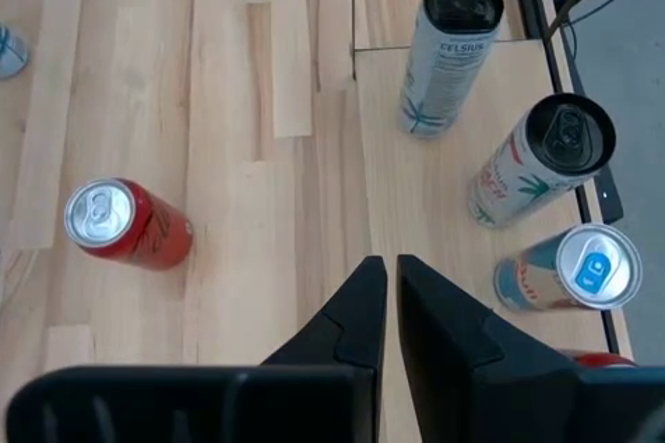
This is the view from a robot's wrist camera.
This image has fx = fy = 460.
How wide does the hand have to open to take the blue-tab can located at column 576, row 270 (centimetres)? ~4.9 cm
